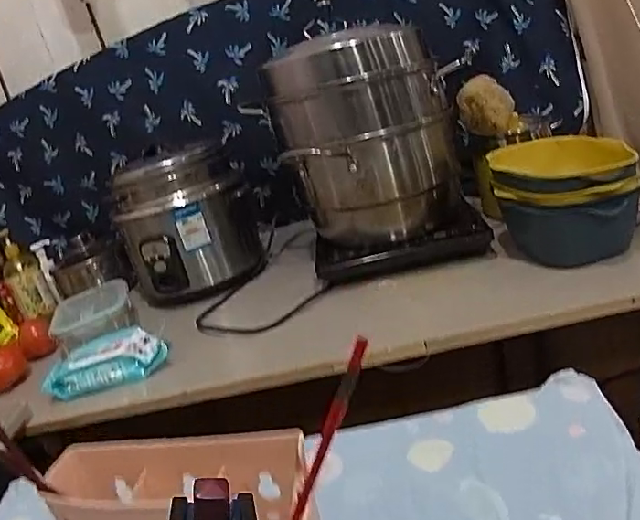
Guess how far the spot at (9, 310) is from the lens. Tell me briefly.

Estimated at 106.1 cm.

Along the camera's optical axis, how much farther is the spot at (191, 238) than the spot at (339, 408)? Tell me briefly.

Close to 62.1 cm.

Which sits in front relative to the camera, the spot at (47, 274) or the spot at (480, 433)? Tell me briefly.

That would be the spot at (480, 433).

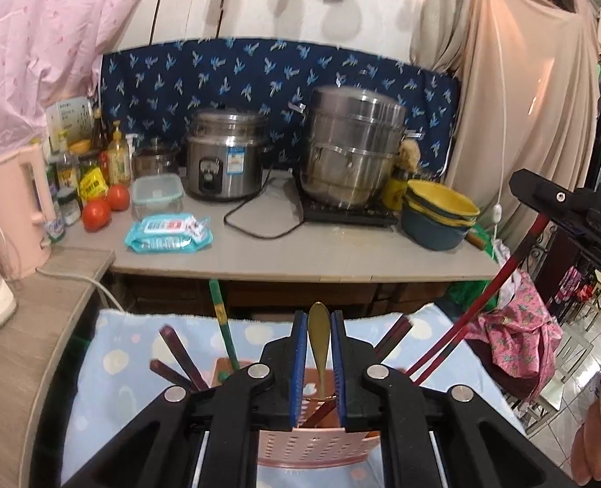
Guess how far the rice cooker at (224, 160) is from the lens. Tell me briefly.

Estimated at 70.0 cm.

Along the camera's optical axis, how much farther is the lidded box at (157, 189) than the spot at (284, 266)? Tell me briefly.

Close to 8.8 cm.

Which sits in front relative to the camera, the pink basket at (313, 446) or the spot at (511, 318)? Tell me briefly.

That would be the pink basket at (313, 446).

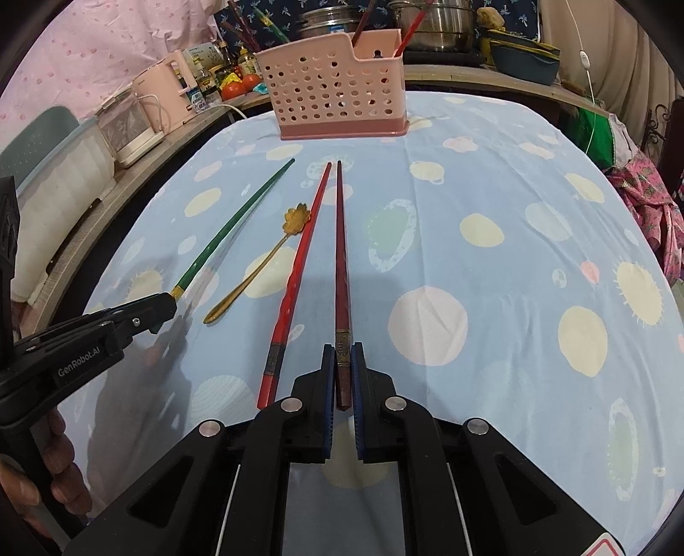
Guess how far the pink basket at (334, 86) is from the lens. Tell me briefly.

Estimated at 25.4 cm.

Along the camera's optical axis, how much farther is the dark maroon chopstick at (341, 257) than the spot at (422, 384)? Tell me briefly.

Close to 5.4 cm.

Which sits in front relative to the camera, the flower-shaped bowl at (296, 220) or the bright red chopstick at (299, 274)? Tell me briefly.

That would be the bright red chopstick.

